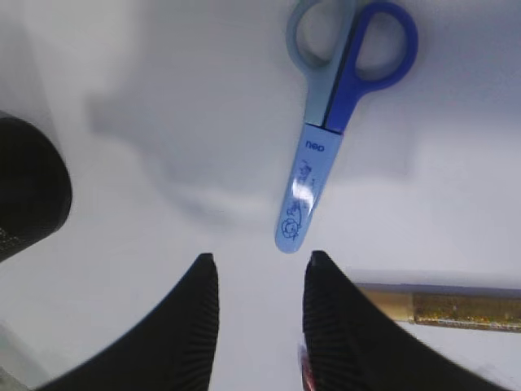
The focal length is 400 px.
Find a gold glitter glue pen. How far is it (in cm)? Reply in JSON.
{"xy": [458, 311], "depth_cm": 17.8}
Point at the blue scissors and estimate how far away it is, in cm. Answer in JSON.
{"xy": [335, 85], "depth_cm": 17.2}
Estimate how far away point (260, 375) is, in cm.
24.7
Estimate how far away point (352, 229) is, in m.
0.194
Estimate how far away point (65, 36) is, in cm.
21.4
